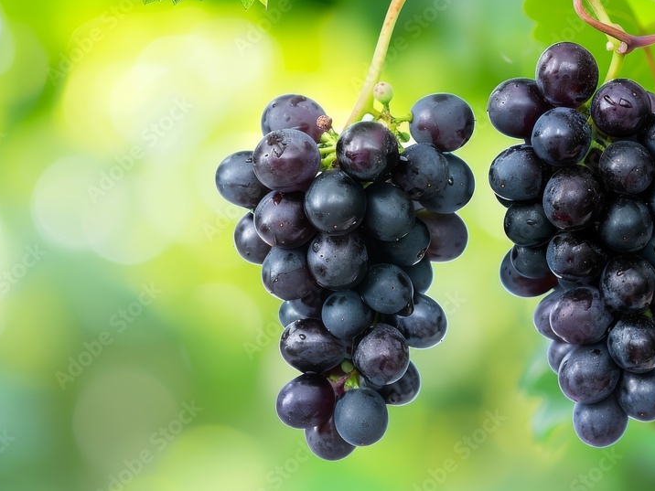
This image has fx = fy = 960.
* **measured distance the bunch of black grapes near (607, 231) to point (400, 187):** 0.065 metres
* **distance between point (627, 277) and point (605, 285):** 0.008 metres
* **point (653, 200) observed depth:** 0.298 metres
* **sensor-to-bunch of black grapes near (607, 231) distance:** 0.294 metres
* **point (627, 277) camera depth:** 0.294 metres
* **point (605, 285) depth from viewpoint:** 0.299 metres
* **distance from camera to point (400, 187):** 0.306 metres
